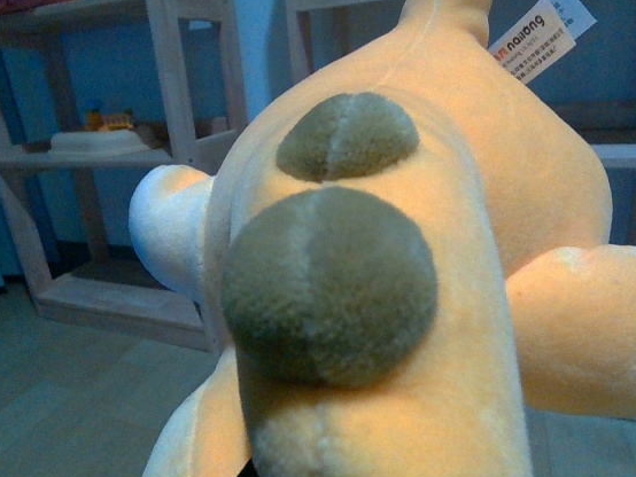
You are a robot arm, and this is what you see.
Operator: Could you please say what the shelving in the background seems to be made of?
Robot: It seems to be made of pale wood.
Operator: Which is nearer to the camera, would you say: the spot at x=144, y=224 or the spot at x=372, y=208?
Robot: the spot at x=372, y=208
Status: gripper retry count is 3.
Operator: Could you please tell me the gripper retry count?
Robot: 3 retries
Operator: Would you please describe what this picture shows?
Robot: A yellow-orange plush toy with greenish-grey fuzzy patches and a tag fills most of the view, with pale shelving and a blue wall behind it.
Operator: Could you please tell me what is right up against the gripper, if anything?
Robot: A plush toy
